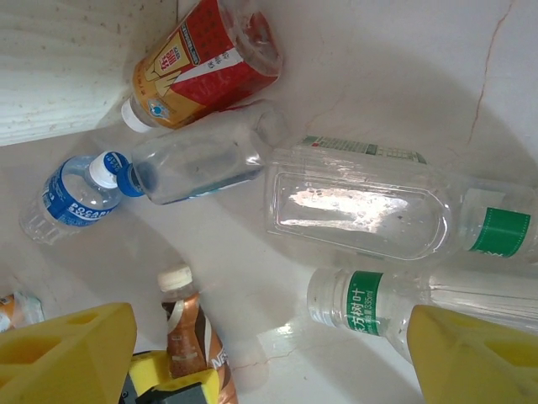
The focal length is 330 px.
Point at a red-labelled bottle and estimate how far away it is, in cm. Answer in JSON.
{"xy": [202, 63], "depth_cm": 19.9}
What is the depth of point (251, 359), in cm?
33.4
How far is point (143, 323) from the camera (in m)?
0.41
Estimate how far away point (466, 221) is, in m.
0.16
